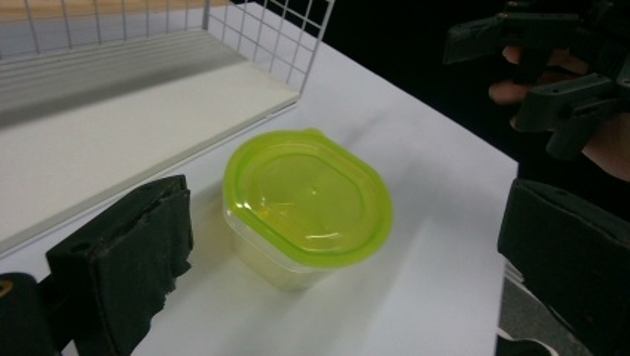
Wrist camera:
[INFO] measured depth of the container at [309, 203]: 19 cm
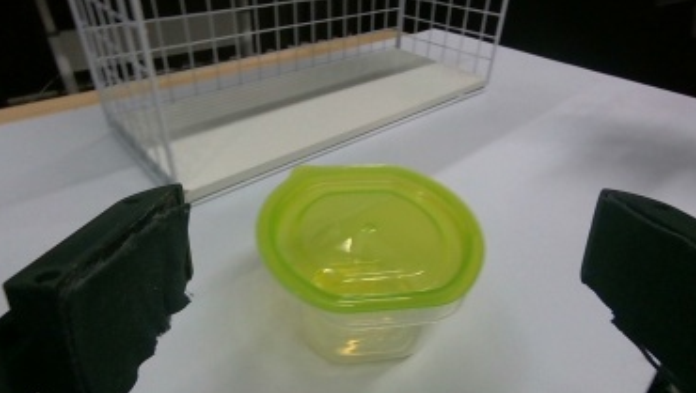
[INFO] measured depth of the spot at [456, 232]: 20 cm
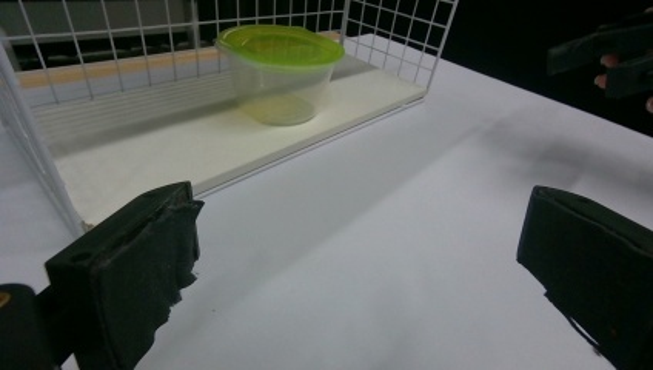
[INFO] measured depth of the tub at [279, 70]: 25 cm
